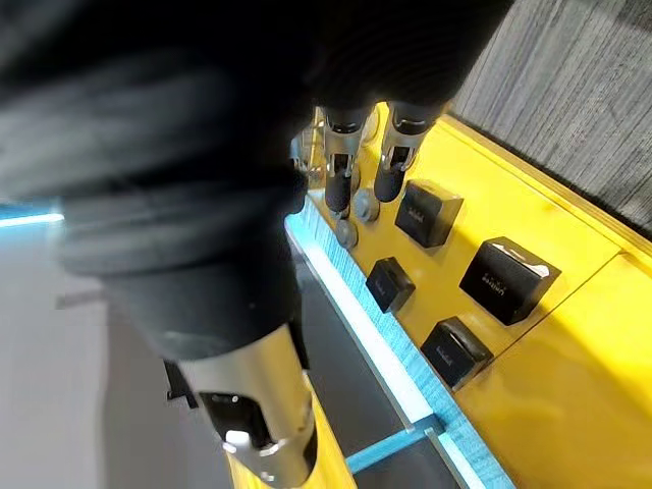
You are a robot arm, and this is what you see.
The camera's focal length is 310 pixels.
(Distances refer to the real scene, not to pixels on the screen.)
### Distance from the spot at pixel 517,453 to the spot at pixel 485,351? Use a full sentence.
The straight-line distance between the spot at pixel 485,351 and the spot at pixel 517,453 is 16.4 cm.

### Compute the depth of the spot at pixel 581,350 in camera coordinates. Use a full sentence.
The distance from the camera to the spot at pixel 581,350 comes out to 38.9 cm.

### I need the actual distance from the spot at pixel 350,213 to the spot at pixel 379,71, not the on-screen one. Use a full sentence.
In the real scene, the spot at pixel 350,213 and the spot at pixel 379,71 are separated by 72.2 cm, point to point.

